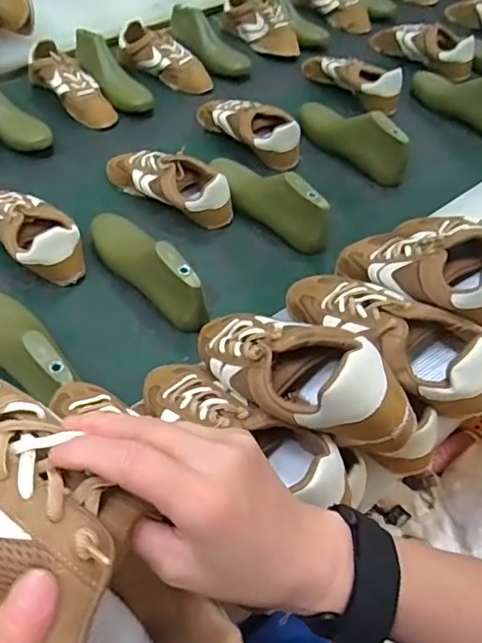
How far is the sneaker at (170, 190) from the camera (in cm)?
86.2
